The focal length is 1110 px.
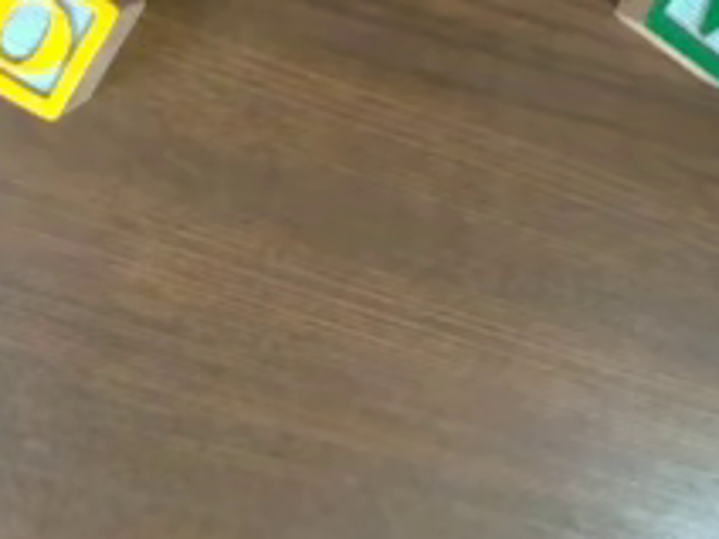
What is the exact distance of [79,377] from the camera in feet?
1.00

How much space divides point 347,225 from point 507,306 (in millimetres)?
48

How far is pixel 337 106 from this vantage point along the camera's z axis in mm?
280

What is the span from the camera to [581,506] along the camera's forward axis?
313 millimetres

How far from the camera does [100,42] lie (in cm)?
24.7

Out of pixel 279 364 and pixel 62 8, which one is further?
pixel 279 364

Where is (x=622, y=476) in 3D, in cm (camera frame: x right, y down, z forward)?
(7.5, 5.9, 31.0)

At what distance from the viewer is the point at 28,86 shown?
25.0 cm

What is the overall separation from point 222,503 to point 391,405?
5.4 cm

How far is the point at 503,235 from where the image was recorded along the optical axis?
0.29 meters

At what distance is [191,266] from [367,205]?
48 millimetres

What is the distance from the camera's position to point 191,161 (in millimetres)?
285

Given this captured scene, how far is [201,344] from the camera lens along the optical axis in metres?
0.30

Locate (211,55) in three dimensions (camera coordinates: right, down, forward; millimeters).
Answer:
(-35, -53, 277)

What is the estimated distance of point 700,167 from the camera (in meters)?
0.28

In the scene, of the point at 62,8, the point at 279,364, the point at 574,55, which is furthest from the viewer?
the point at 279,364

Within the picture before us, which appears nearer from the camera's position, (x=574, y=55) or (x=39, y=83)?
(x=39, y=83)

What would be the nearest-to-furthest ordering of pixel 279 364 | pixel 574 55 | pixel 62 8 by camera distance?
pixel 62 8, pixel 574 55, pixel 279 364

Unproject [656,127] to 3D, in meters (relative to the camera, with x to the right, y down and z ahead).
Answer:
(0.078, -0.037, 0.279)

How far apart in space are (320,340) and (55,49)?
101mm

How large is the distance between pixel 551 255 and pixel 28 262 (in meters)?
0.13

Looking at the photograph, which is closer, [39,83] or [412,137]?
[39,83]

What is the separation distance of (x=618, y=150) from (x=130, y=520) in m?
0.17
